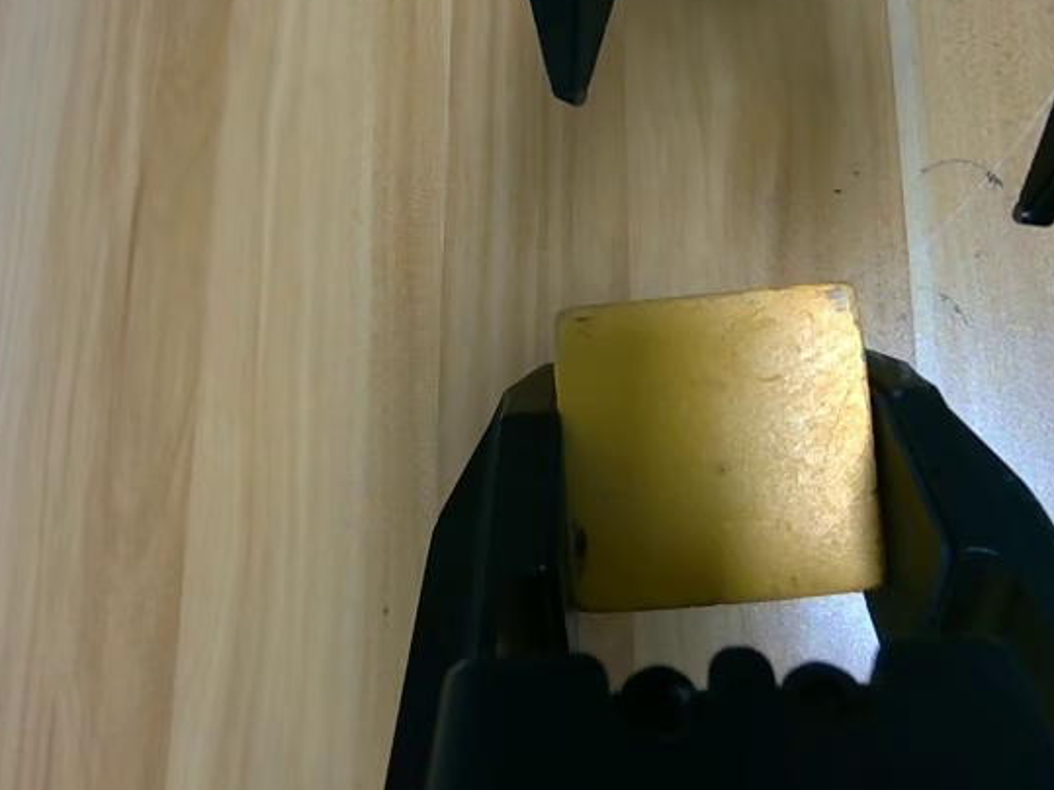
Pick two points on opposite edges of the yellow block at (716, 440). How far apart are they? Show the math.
Real size ≈ 3.9 cm
Edge pixels: (704, 298), (730, 600)
Apparent size = √((730 − 704)² + (600 − 298)²) = 303 px
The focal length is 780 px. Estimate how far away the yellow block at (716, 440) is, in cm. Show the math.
Distance = focal length × real size ÷ apparent size = 780 × 3.9 ÷ 303 = 10.0 cm
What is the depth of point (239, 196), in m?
0.252
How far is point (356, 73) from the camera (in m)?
0.253
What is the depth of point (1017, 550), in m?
0.078
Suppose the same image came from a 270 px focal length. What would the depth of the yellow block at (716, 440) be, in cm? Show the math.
Distance = focal length × real size ÷ apparent size = 270 × 3.9 ÷ 303 = 3.5 cm
